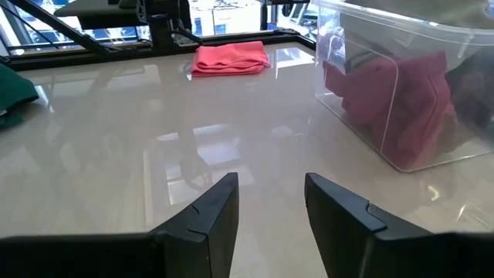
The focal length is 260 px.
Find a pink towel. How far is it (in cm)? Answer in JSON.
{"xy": [232, 59], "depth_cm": 55.8}
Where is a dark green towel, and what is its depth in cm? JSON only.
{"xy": [18, 92], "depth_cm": 36.4}
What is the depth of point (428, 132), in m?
0.252
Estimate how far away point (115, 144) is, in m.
0.326
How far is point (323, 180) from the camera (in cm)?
10.0
